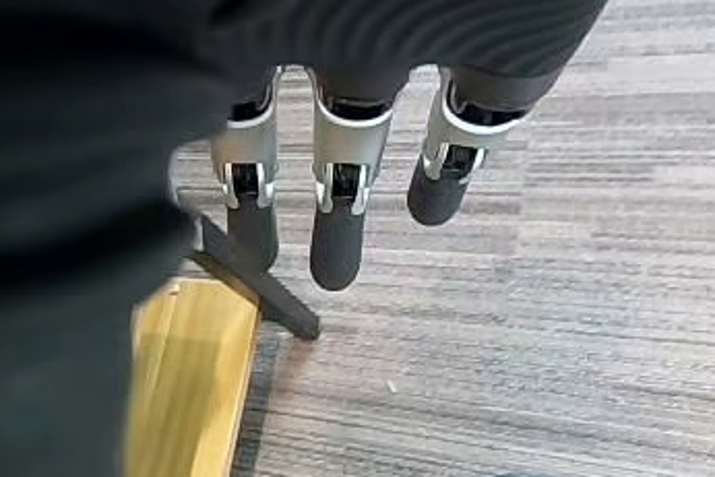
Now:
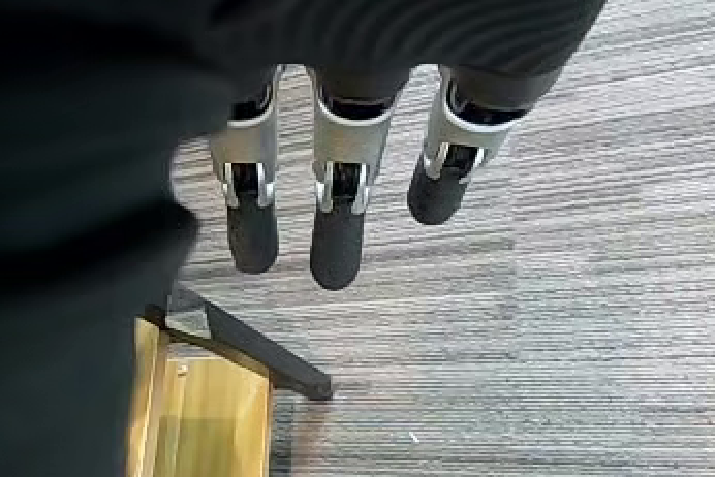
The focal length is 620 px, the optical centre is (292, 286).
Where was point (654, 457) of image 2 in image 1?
[619, 433]
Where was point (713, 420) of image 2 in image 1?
[684, 405]
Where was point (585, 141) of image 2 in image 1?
[608, 114]
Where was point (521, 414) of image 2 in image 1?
[499, 376]
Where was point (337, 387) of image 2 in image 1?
[324, 328]
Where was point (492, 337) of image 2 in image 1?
[483, 299]
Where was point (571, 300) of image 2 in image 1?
[566, 272]
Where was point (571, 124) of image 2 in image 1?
[596, 95]
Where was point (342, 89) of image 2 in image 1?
on the gripper
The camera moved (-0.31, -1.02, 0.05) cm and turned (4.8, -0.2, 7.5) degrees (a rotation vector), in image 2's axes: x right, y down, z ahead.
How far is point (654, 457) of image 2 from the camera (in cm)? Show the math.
Match in image 1: (619, 433)
Lens distortion: small
Corrected for the turn = (619, 433) rotated by (-4.8, 0.2, -7.5) degrees = (649, 444)
Disparity in y = 444 - 457 = -13 px
Pixels from centre = 444 - 286 = 158 px
Depth = (focal length * move down - pixels from centre * move ahead) / disparity = (620 * (-1.02) - 158 * 0.05) / (-13) = (-632.4 - 7.9) / (-13) = -640.3 / (-13) = 49.3 cm
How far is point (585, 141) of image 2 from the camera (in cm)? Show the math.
Match in image 1: (608, 114)
Lens distortion: small
Corrected for the turn = (608, 114) rotated by (-4.8, 0.2, -7.5) degrees = (582, 130)
Disparity in y = 130 - 141 = -11 px
Pixels from centre = 130 - 286 = -156 px
Depth = (focal length * move down - pixels from centre * move ahead) / disparity = (620 * (-1.02) - (-156) * 0.05) / (-11) = (-632.4 - (-7.8)) / (-11) = -624.6 / (-11) = 56.8 cm
